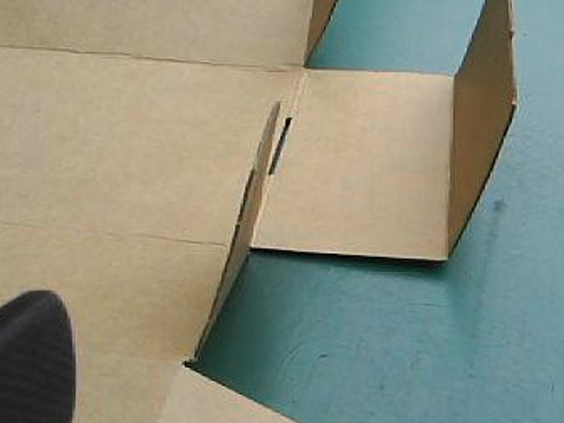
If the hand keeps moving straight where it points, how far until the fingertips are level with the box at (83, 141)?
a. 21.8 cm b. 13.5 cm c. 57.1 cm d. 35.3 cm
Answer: d. 35.3 cm
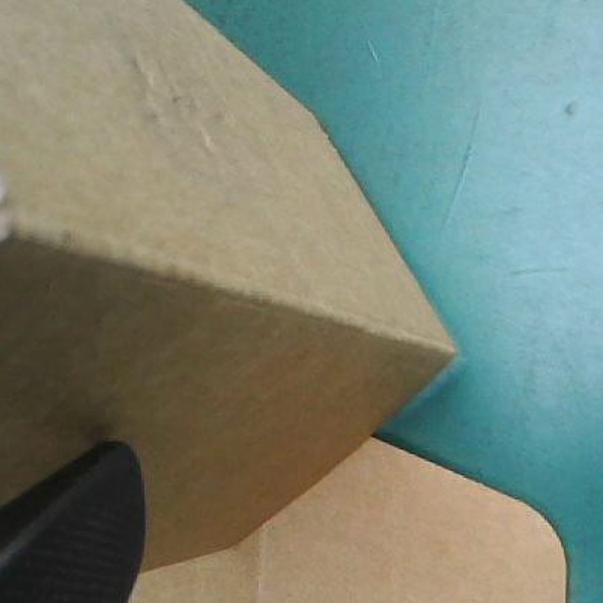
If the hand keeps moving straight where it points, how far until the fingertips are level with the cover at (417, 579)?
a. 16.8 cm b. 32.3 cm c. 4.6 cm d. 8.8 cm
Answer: d. 8.8 cm
